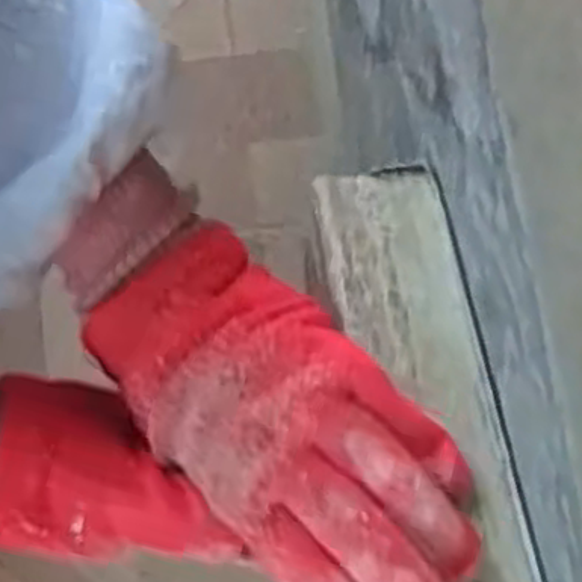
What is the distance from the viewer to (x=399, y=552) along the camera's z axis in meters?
0.31

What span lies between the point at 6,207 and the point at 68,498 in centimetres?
10.0

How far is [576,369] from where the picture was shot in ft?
0.98

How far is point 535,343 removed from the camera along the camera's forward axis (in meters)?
0.31

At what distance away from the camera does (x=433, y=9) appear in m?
0.36

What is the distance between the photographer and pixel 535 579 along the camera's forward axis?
1.083ft

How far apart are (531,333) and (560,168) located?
0.159 ft

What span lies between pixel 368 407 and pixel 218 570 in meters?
0.21

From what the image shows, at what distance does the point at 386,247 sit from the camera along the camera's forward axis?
370 mm

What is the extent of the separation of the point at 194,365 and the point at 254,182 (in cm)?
20.3

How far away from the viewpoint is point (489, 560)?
0.33 meters

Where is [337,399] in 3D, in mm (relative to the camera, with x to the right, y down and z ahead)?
(14, 34, 328)

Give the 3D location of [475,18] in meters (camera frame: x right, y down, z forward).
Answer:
(0.056, -0.083, 0.318)

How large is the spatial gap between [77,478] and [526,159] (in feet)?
0.58

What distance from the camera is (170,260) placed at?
1.197 feet

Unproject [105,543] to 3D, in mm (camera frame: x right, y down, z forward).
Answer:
(-64, 86, 355)

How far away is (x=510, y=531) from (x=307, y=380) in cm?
7.8

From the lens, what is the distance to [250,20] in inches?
21.62
